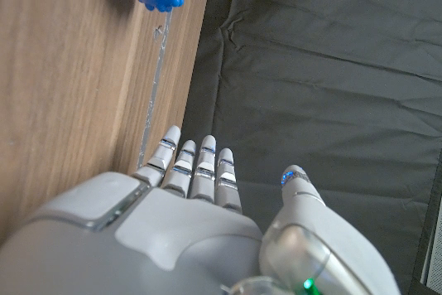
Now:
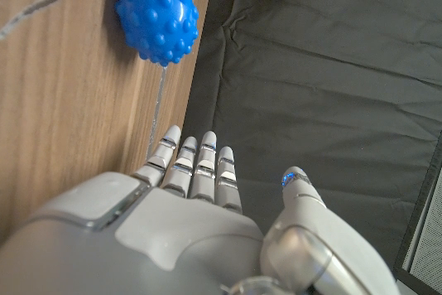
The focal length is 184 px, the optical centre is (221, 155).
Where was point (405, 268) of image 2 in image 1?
[421, 281]
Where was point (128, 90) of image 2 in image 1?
[121, 51]
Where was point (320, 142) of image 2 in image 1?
[324, 141]
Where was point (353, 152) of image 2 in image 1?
[358, 151]
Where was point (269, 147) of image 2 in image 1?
[271, 147]
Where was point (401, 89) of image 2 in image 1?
[401, 86]
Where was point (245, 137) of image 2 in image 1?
[246, 137]
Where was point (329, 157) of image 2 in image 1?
[334, 156]
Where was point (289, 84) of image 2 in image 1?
[289, 82]
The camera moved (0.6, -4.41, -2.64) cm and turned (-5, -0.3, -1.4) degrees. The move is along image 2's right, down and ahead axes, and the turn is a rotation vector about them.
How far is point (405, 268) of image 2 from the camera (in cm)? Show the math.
Same point in image 1: (421, 281)
Lens distortion: small, but non-square pixels can throw off triangulation
Depth by eye ≈ 117.8 cm
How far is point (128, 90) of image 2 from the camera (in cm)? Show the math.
Same point in image 1: (121, 51)
Lens distortion: small, but non-square pixels can throw off triangulation
Depth by eye ≈ 18.8 cm
